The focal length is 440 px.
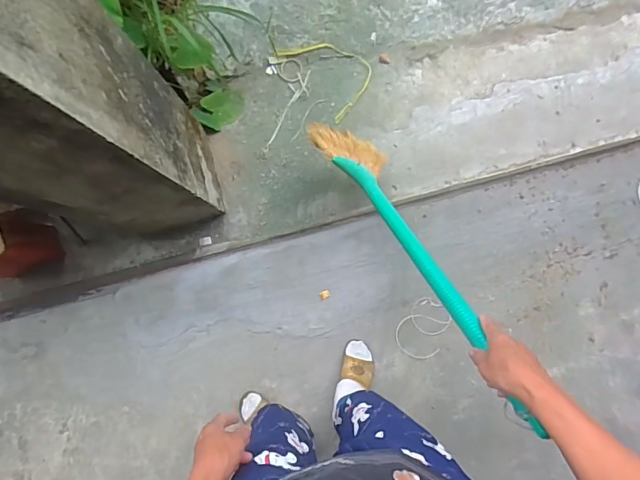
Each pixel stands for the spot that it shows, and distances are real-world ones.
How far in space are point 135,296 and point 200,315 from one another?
0.19m

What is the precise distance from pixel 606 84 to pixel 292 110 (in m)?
0.86

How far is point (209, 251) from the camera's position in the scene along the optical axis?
3.914 ft

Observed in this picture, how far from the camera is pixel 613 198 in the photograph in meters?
1.17

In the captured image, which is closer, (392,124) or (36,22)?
(36,22)

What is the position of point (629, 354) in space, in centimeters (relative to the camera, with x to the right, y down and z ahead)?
(82.3, 30.5, 116.3)

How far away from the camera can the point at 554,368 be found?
1170 mm

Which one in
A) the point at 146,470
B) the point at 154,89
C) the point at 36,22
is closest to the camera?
the point at 36,22

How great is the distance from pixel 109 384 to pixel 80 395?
7.9 centimetres

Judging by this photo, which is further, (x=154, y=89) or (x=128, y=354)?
(x=128, y=354)

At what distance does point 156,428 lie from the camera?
117.1 cm

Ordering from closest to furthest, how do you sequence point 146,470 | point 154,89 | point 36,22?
1. point 36,22
2. point 154,89
3. point 146,470

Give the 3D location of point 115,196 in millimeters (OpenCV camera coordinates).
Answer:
(-385, -82, 825)

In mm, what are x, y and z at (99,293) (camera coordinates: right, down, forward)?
(-602, 147, 1192)

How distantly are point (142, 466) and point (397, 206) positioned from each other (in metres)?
0.96

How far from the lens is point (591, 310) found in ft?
3.90

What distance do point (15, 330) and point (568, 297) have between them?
1.50 metres

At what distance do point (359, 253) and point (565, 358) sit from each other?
61.7 cm

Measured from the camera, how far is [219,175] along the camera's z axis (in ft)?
3.97

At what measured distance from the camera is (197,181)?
100.0 centimetres

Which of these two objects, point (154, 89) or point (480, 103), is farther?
point (480, 103)

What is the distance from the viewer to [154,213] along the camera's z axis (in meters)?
1.02

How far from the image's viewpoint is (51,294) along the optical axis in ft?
3.86
